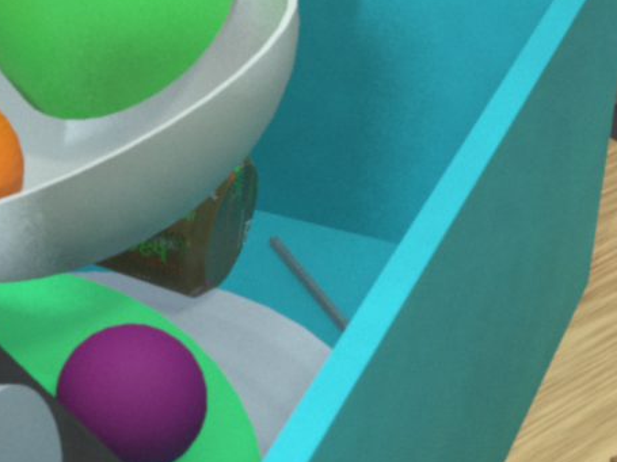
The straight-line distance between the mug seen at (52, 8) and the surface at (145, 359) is 11.7 cm.
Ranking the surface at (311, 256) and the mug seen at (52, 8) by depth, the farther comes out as the surface at (311, 256).
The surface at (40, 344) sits 63.2 cm from the camera.
